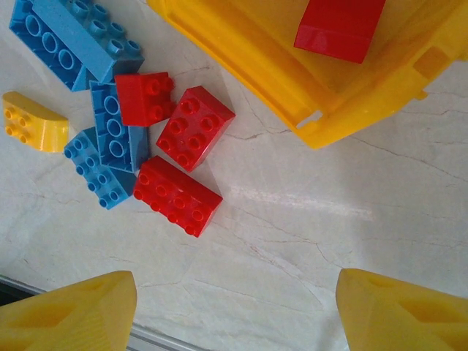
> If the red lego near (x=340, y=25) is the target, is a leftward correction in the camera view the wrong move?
yes
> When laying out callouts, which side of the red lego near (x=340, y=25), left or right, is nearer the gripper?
left
